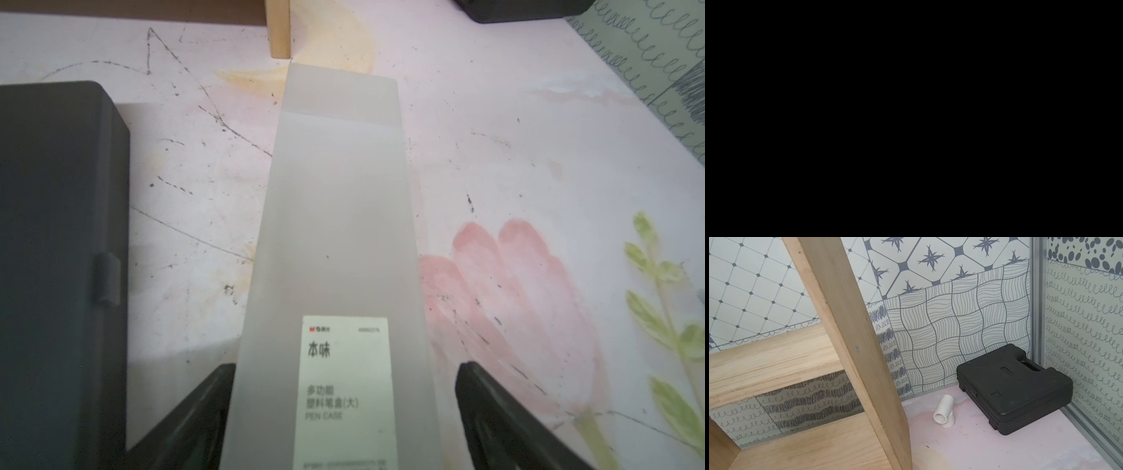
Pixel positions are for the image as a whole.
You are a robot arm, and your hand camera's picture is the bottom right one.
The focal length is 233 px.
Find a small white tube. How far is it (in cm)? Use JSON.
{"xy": [944, 412], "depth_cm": 52.5}
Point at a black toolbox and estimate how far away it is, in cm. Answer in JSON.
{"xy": [1014, 390], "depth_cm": 51.2}
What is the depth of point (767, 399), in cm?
65.4
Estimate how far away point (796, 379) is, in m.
0.285
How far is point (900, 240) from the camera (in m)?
0.527
